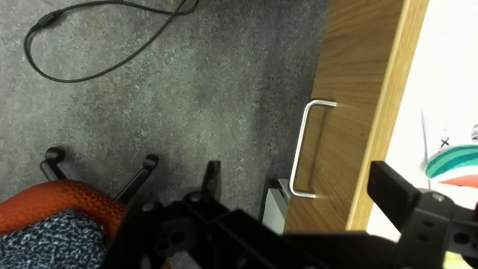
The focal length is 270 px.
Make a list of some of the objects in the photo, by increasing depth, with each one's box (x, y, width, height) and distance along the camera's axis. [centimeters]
- wooden drawer: [285, 0, 143, 232]; 23.2 cm
- orange office chair: [0, 148, 159, 93]; 56.9 cm

